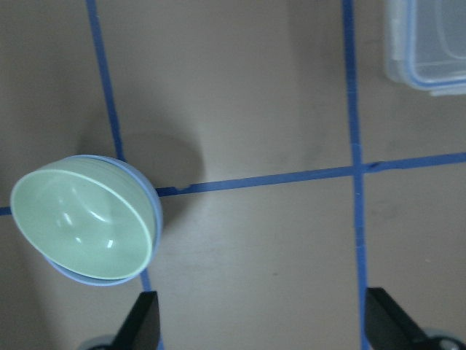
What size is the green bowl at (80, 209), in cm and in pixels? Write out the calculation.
Actual size ≈ 13.2 cm
Edges: (11, 193), (154, 237)
Size in pixels = √((154 - 11)² + (237 - 193)²) = 150 px
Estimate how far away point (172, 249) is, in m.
0.382
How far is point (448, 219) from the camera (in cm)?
33.9
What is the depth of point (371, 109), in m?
0.324
